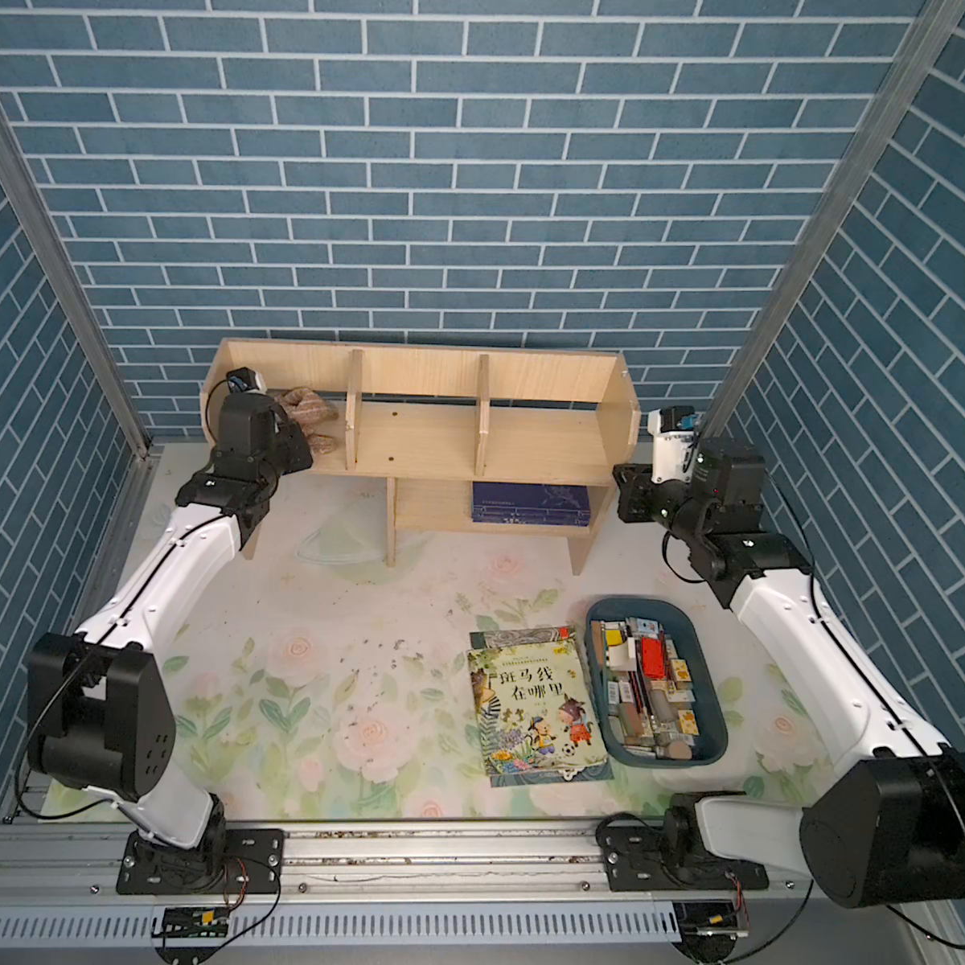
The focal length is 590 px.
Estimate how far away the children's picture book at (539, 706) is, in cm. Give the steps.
Actual span ≈ 23.1 cm
Endpoints: (527, 627), (551, 785)
Apparent span = sqrt((551 - 527)^2 + (785 - 627)^2) = 160 px
Depth = focal length * actual span / apparent span = 590 * 23.1 / 160 = 85.2 cm
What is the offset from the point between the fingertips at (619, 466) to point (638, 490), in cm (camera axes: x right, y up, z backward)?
-1.5, -3.4, 10.1
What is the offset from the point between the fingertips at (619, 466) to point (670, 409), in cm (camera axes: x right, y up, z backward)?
1.7, 6.3, 11.8
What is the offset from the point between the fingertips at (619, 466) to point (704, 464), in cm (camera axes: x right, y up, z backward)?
1.5, -0.6, 20.0
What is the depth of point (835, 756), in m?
0.45
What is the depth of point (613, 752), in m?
0.82
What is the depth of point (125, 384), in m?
1.15
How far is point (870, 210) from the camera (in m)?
0.84
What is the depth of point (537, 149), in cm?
83.6
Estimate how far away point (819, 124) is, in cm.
81.8
